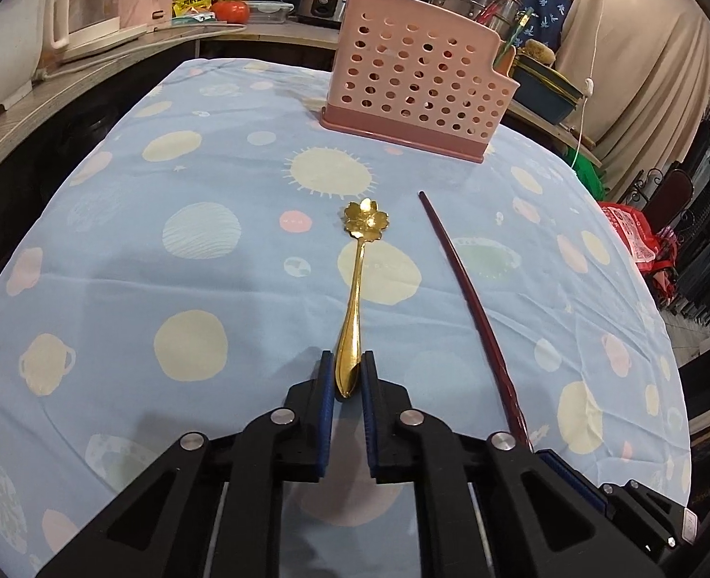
Give me the depth of the cloth-covered counter seen at 231,282.
Answer:
13.8 cm
the depth at the gold spoon seen at 354,307?
Answer:
14.7 cm
Estimate the camera's range to the spot at 191,117.
Answer:
22.5 cm
How far is the spot at 447,261 from where the picture was taken?
Answer:
18.4 cm
